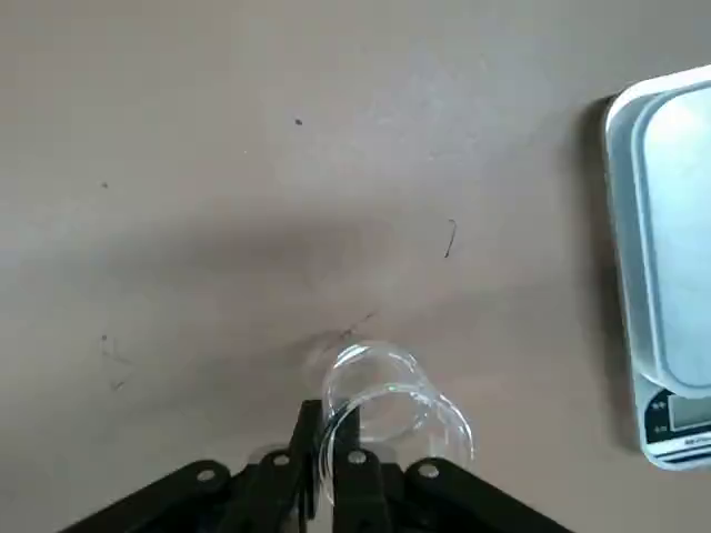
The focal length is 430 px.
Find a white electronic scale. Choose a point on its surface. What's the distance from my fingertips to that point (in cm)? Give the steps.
Where the fingertips would meet: at (333, 419), depth ~ 15.6 cm
White electronic scale: at (663, 268), depth ~ 19.5 cm
Forward = object depth - fingertip depth = 19.5 - 15.6 = 3.9 cm
Right of the fingertips ~ 14.9 cm
Down from the fingertips ~ -5.5 cm
Distance = sqrt(forward**2 + right**2 + down**2) = sqrt(3.9**2 + 14.9**2 + (-5.5)**2) = 16.4 cm
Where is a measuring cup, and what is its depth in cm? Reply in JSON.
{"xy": [383, 415], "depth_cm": 22.4}
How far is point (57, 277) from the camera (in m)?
0.223
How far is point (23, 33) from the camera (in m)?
0.201
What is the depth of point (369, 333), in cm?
23.3
